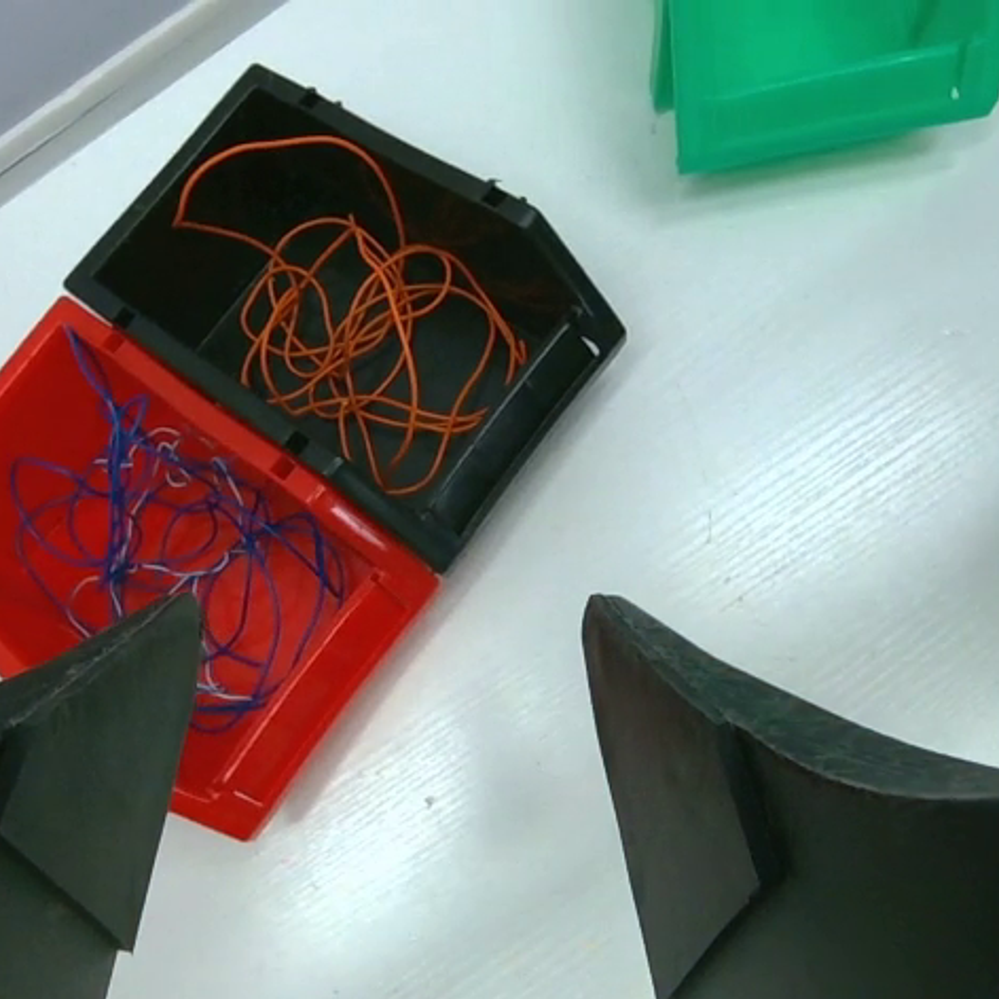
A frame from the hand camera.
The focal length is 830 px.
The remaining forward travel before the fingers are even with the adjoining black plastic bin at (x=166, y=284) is 212 mm.
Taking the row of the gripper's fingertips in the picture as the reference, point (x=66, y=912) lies below it.
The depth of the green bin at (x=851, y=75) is 310 mm.
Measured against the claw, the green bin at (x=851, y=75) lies right.
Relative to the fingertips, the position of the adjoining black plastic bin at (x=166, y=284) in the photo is higher.
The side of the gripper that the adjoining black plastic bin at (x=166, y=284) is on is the left.
